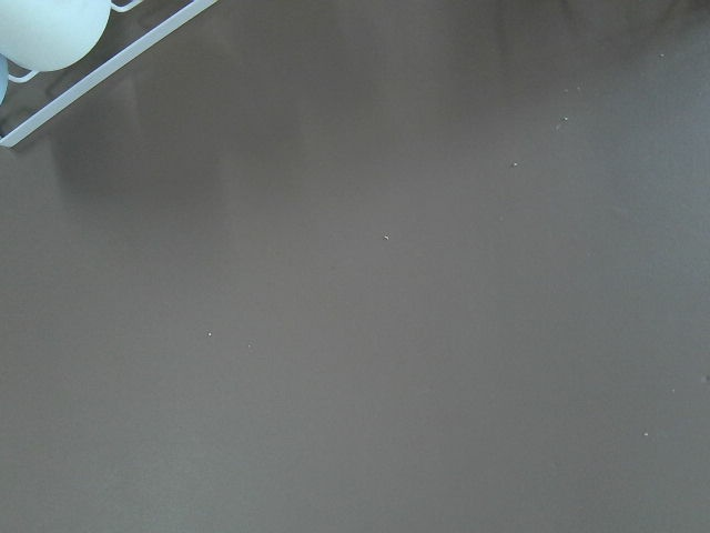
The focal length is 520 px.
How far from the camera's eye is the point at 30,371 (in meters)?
0.393

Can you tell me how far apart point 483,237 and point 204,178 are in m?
0.205

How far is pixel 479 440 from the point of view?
0.383m

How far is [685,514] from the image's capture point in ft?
1.251

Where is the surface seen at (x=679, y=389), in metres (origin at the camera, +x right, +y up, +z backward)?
(0.235, -0.087, -0.373)

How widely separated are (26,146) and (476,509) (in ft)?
1.408

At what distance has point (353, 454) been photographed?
0.388m

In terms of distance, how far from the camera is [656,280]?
0.367 meters

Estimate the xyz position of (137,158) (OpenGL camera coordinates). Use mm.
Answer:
(-159, 81, -375)

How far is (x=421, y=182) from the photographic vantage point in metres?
0.368

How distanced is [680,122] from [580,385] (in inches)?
7.77

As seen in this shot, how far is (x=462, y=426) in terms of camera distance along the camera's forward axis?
38.2cm

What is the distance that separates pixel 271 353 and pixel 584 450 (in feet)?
0.793

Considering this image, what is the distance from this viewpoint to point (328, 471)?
1.279 feet

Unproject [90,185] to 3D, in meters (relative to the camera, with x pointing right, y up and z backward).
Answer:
(-0.194, 0.061, -0.378)

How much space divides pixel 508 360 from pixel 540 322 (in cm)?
3.6

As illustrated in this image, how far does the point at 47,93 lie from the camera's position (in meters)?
0.372

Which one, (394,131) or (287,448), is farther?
(287,448)

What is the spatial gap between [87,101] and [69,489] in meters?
0.295
